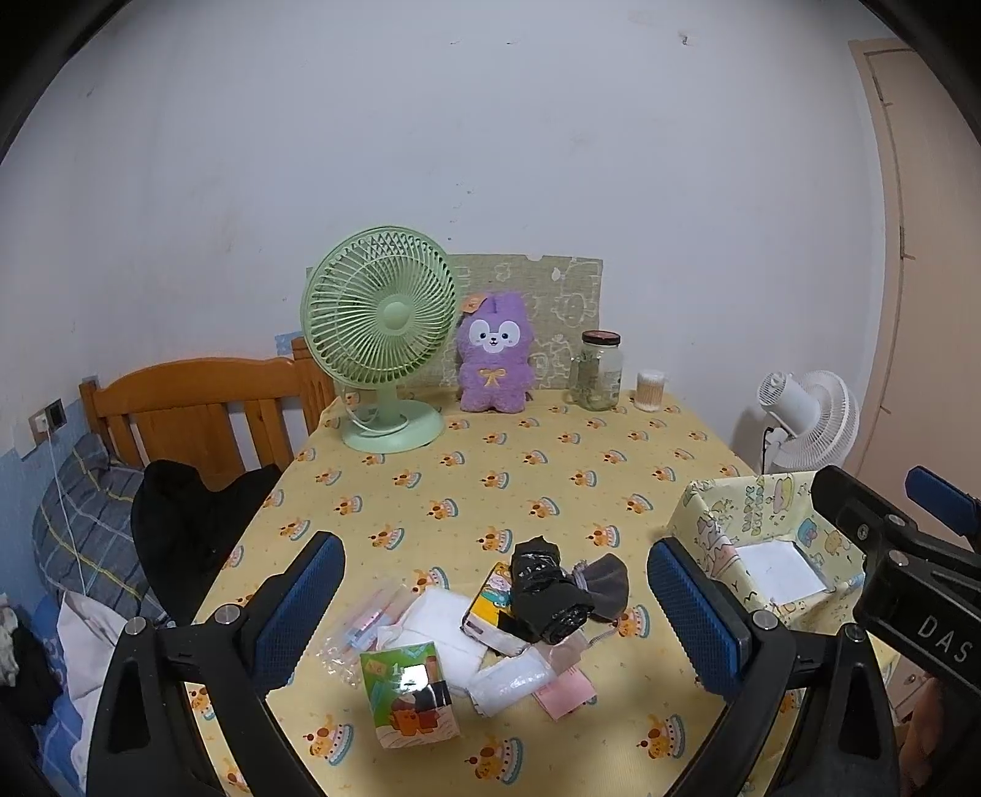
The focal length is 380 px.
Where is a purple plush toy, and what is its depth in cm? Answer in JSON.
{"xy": [495, 338], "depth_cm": 65.4}
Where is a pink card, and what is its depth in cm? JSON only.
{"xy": [570, 690], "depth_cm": 22.0}
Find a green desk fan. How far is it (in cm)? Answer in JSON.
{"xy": [379, 303], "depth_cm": 42.1}
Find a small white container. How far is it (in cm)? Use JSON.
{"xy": [648, 396], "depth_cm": 68.9}
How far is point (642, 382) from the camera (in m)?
0.684
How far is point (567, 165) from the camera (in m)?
0.593
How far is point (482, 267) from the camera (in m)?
0.679
